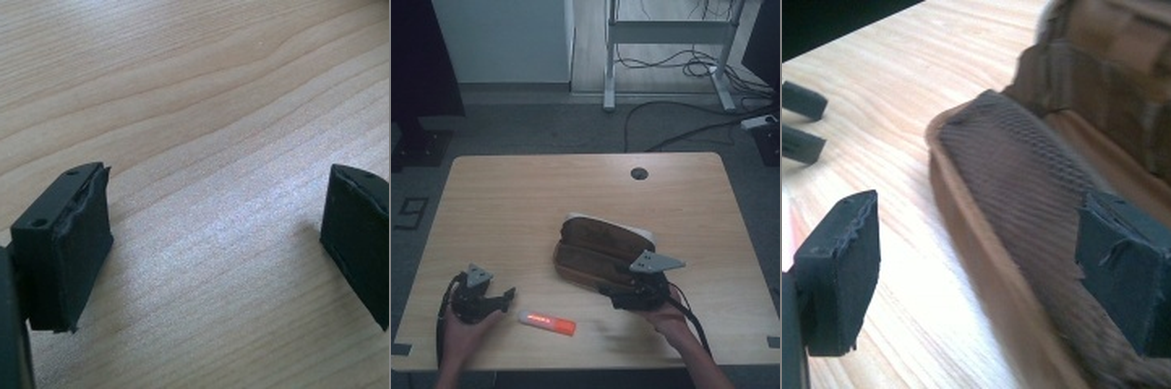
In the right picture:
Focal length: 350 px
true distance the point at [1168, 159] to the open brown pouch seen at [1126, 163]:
32 mm.
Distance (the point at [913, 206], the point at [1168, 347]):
179 mm.
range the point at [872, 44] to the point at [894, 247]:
330 mm.
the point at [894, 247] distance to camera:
211 mm.
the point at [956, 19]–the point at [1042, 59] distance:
278 mm.
